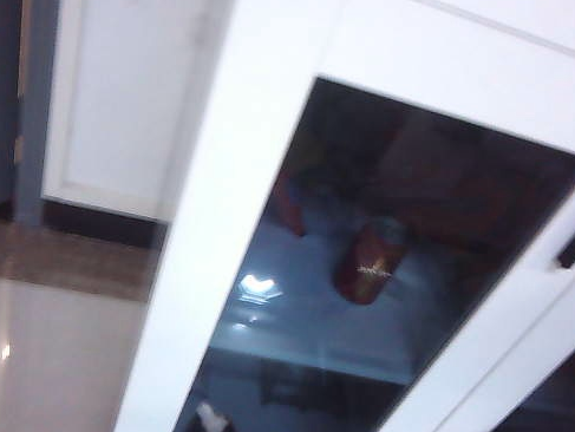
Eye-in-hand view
Which one is farther, camera-wise: the point at <530, 93> or the can at <370, 264>?
the can at <370, 264>
Which one is farther, camera-wise: the point at <267, 354> or the point at <44, 87>?
the point at <44, 87>
Which one is farther, camera-wise: the point at <207, 312> or the point at <341, 263>?
the point at <341, 263>
